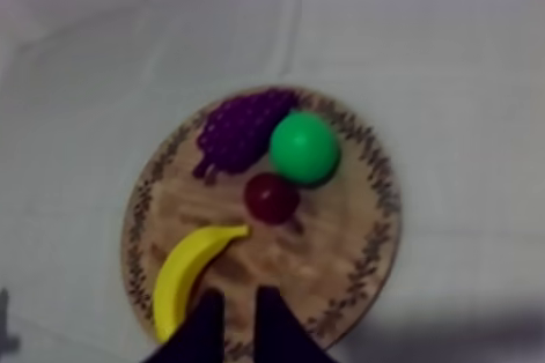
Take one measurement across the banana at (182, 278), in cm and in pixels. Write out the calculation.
True size ≈ 11.3 cm
Endpoints: (152, 319), (223, 225)
Apparent size = √((223 - 152)² + (319 - 225)²) = 118 px
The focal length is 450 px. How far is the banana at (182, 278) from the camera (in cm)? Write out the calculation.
Distance from the camera = focal length · true size / apparent size = 450 · 11.3 / 118 = 43.1 cm
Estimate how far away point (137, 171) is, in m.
0.55
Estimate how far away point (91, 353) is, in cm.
48.0
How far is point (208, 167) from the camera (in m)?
0.46
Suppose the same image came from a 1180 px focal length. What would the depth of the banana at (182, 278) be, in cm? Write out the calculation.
Distance from the camera = focal length · true size / apparent size = 1180 · 11.3 / 118 = 113.0 cm
